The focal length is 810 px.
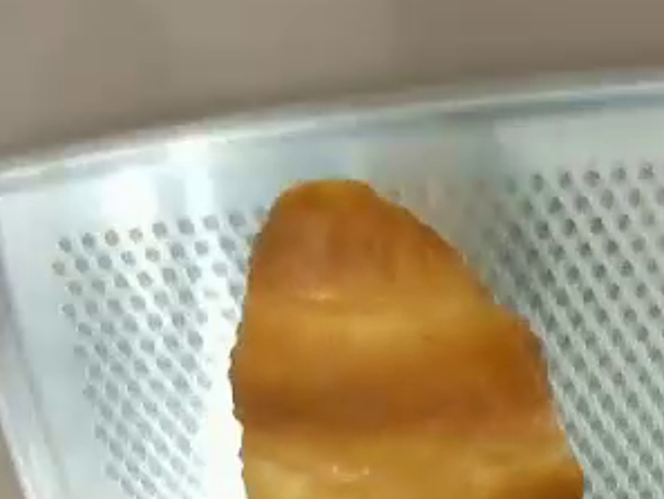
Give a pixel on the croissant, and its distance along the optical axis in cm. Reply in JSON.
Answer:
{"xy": [405, 468], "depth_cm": 9.7}

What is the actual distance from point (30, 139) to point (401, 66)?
11.5 cm

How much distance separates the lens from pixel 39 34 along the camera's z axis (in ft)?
0.762

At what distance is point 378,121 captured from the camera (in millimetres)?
223

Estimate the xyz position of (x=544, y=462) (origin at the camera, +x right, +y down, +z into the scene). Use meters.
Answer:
(0.028, 0.028, 0.101)

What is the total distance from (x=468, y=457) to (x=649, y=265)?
154mm

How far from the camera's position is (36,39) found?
0.233m

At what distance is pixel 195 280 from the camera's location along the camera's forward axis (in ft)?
0.796

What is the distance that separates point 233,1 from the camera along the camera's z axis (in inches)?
8.83

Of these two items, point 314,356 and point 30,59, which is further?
point 30,59

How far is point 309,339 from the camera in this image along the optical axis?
103 mm

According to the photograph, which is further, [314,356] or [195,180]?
[195,180]

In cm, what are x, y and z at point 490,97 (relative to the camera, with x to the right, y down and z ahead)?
(4.2, -4.2, 21.6)

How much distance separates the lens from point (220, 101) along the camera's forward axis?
0.231 m

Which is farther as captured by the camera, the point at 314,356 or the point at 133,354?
the point at 133,354

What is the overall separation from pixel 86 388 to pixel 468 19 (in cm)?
16.5

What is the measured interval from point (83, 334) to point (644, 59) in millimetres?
190

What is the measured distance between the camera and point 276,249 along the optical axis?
11.0 cm
